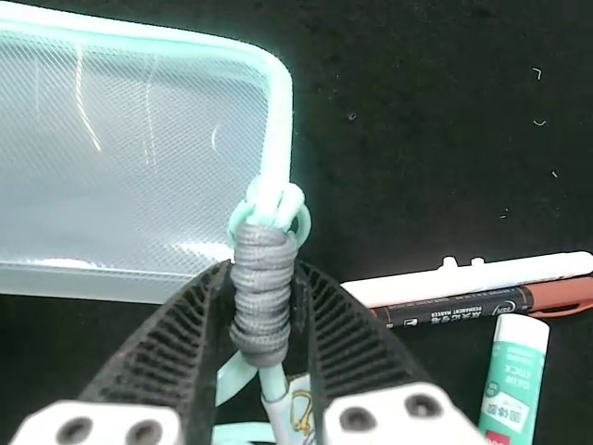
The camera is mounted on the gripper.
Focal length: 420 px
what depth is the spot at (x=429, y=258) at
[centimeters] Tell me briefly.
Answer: Looks like 19.1 centimeters.
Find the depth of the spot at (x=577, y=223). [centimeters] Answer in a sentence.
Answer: Its depth is about 21.3 centimeters.
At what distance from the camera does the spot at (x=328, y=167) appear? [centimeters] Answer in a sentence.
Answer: It's about 19.5 centimeters away.
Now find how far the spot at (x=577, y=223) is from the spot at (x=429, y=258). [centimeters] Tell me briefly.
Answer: Just about 8.6 centimeters.
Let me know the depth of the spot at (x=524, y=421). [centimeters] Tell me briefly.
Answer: Somewhere near 16.6 centimeters.
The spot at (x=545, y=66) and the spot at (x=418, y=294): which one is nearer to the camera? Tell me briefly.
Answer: the spot at (x=418, y=294)
